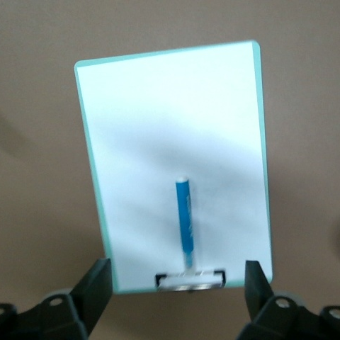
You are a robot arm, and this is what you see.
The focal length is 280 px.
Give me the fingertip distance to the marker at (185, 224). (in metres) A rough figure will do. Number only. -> 0.18
